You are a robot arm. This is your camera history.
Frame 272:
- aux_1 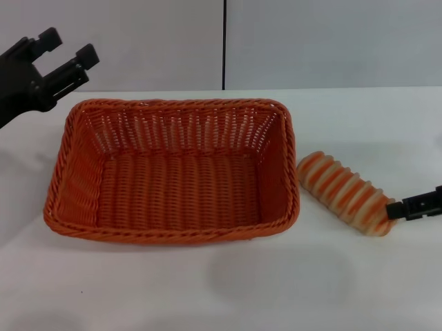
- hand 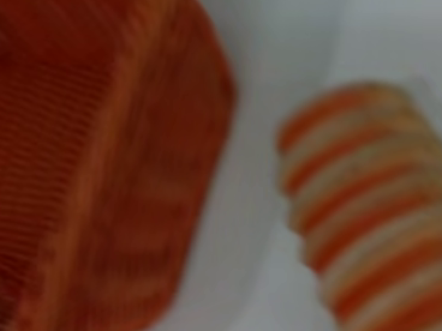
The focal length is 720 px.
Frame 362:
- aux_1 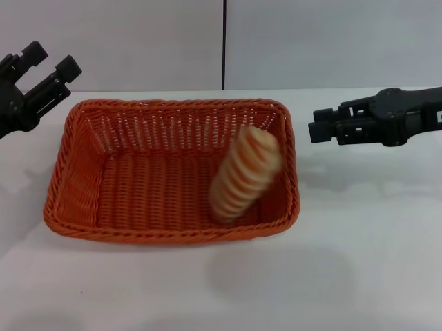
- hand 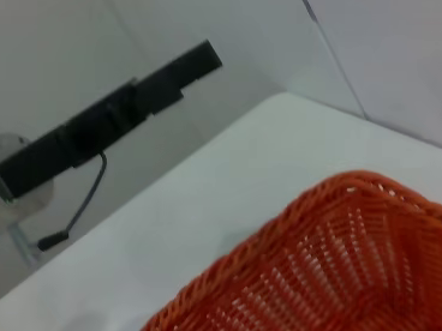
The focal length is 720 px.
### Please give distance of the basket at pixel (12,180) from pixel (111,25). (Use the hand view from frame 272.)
Close to 140 mm.

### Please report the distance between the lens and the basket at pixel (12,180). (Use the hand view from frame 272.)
496 mm or so.

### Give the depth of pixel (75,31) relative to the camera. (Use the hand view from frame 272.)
It's about 452 mm away.

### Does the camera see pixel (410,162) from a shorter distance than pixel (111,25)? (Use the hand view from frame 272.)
Yes

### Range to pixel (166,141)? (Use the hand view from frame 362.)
About 1259 mm from the camera.

